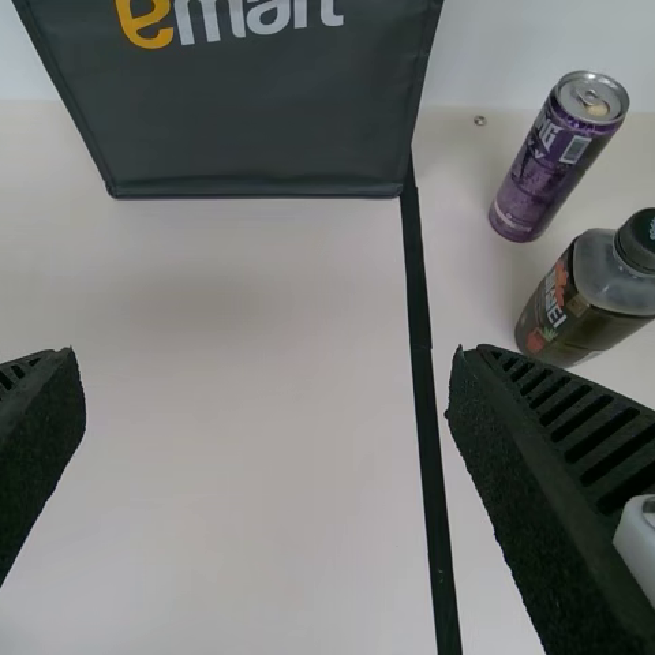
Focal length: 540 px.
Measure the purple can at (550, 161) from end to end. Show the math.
Actual size ≈ 15.4 cm
Edge pixels: (502, 234), (607, 77)
Apparent size = √((607 − 502)² + (234 − 77)²) = 189 px
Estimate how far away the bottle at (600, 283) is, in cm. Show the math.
Actual size ≈ 7.6 cm
Edge pixels: (573, 241), (633, 332)
Apparent size = √((633 − 573)² + (332 − 241)²) = 109 px
Depth = focal length × actual size / apparent size = 540 × 7.6 / 109 = 37.7 cm
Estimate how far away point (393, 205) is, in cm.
53.4
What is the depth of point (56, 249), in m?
0.51
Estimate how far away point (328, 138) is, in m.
0.47
